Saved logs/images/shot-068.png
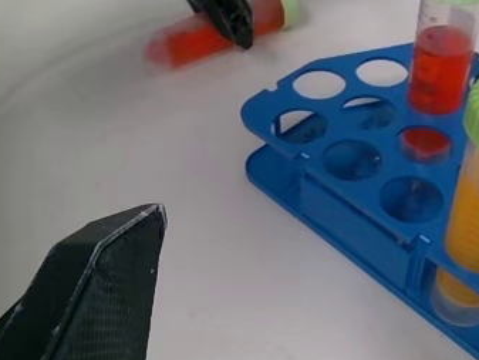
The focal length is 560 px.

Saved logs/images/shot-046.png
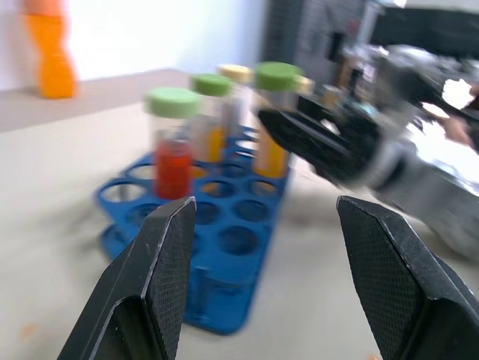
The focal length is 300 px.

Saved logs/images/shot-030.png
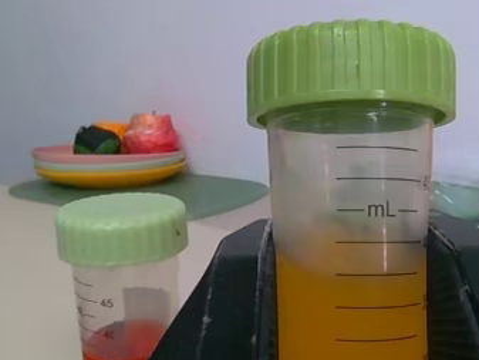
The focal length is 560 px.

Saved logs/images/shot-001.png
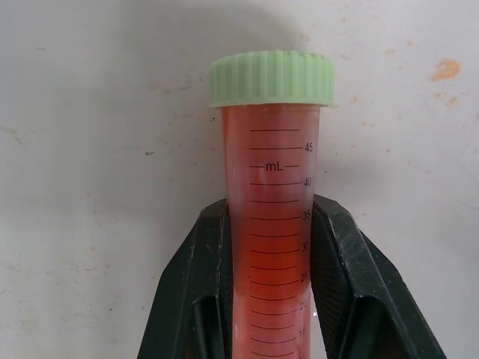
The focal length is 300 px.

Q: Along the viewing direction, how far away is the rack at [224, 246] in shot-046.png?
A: approx. 193 mm
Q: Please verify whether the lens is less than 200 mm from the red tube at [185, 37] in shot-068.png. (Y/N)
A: N
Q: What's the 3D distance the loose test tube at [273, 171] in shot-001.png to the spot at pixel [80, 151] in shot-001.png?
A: approx. 70 mm
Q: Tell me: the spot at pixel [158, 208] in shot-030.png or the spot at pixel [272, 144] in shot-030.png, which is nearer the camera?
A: the spot at pixel [272, 144] in shot-030.png
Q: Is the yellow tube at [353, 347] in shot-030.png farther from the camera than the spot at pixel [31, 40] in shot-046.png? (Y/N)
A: N
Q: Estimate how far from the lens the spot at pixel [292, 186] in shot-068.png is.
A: approx. 310 mm
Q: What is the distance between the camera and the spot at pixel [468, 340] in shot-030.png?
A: approx. 64 mm
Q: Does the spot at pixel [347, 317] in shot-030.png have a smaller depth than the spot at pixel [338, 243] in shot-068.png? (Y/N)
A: Y
